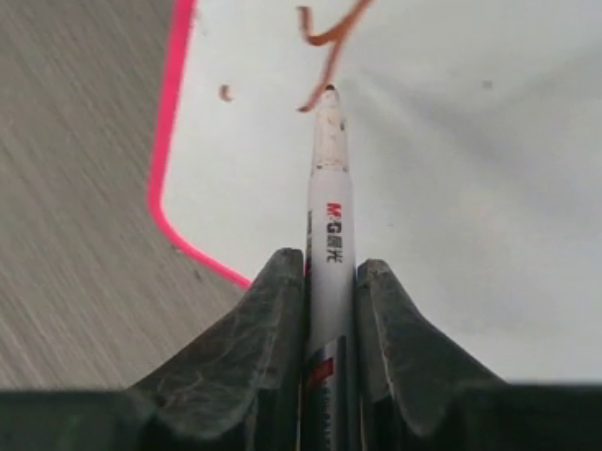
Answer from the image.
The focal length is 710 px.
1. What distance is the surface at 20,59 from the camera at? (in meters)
About 0.317 m
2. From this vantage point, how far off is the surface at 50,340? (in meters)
About 0.328 m
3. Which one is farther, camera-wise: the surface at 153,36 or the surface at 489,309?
The surface at 153,36
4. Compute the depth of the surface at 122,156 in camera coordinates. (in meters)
About 0.317 m
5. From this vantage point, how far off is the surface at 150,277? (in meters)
About 0.321 m
